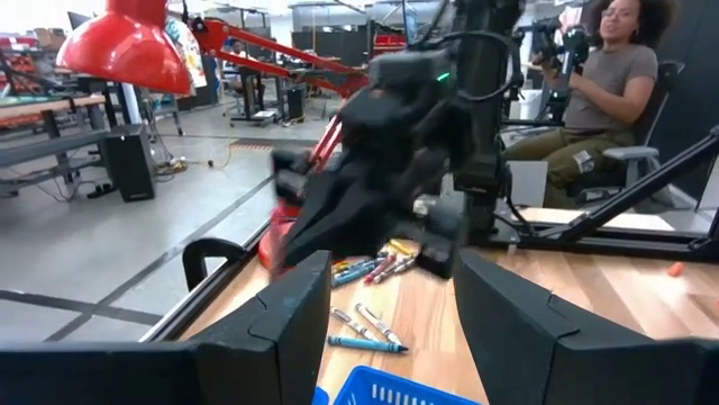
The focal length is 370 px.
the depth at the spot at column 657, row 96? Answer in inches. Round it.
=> around 59 in
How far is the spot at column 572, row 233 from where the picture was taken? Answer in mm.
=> around 586 mm
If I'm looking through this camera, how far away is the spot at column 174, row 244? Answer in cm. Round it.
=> around 240 cm
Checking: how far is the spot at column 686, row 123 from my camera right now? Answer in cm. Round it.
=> around 252 cm
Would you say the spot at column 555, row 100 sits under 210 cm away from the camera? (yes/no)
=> yes
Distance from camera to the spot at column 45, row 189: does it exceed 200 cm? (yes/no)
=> yes
